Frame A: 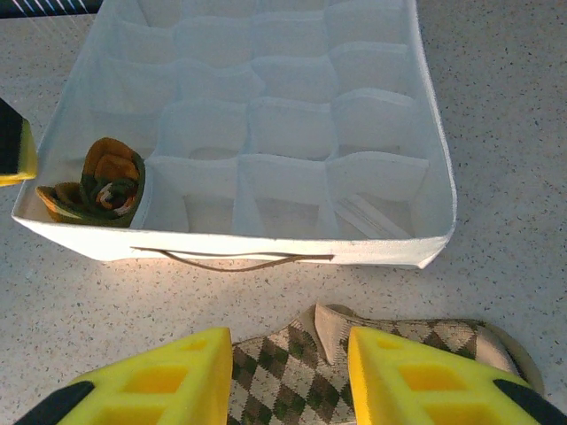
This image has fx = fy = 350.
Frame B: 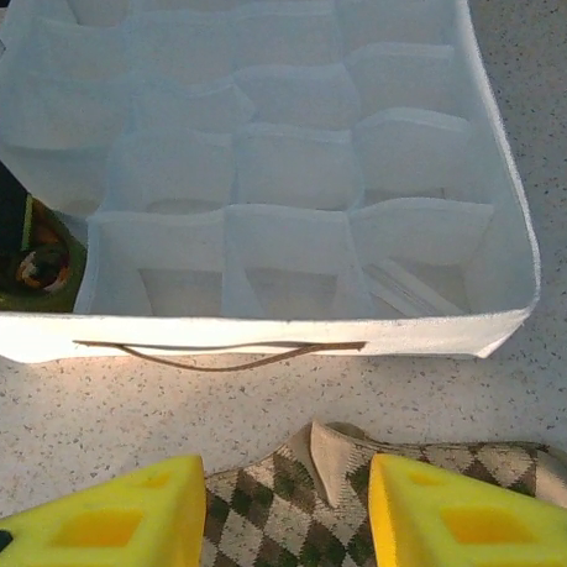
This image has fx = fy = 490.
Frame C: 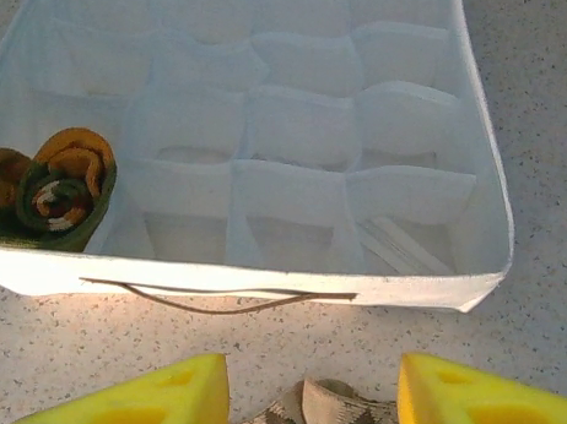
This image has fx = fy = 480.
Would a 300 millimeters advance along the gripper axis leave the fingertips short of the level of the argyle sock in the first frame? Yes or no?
No
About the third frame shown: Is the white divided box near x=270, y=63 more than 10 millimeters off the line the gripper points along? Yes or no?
Yes
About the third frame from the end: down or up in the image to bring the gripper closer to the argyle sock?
Down
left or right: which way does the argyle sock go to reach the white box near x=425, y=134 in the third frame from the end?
Right
